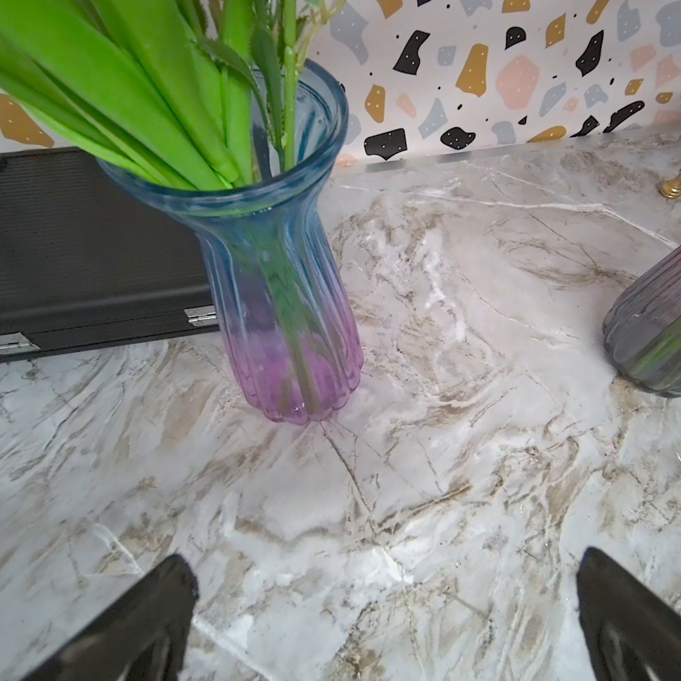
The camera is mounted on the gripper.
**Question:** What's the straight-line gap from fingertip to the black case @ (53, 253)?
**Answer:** Around 37.9 centimetres

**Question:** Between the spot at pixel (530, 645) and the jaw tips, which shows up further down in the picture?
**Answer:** The spot at pixel (530, 645)

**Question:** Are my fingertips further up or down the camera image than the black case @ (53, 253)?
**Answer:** Down

